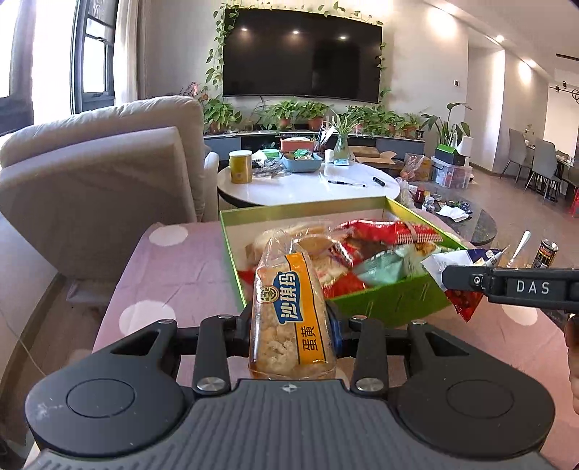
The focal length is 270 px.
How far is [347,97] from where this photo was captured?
95.76 inches

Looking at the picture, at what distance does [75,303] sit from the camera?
71.2 centimetres

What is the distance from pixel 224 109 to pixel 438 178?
2239 mm

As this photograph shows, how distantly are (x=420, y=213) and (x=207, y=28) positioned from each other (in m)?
2.513

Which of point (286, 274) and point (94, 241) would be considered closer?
point (286, 274)

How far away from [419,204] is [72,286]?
143.7 cm

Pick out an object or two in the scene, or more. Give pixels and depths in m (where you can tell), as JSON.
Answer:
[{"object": "yellow label", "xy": [306, 322], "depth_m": 0.111}, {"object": "can", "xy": [546, 253]}, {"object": "grey sofa", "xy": [94, 181], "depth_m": 0.437}, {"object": "green box", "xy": [391, 304], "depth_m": 0.245}, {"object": "white round table", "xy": [308, 184], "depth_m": 0.998}]

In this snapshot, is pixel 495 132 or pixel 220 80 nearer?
pixel 220 80

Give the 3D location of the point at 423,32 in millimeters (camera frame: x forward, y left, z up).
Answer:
(2160, -1568, 2458)

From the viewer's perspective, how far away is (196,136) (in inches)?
22.94

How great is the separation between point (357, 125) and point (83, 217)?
2.531 meters

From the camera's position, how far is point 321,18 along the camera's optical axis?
195.2cm

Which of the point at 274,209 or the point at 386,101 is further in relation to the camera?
the point at 386,101

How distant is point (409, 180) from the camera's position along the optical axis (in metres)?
2.506

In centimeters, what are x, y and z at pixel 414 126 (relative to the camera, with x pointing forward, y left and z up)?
(256.8, -136.6, 127.1)

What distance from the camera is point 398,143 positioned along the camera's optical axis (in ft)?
8.388

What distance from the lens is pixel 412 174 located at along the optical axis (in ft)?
8.190

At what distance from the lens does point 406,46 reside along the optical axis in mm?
2243
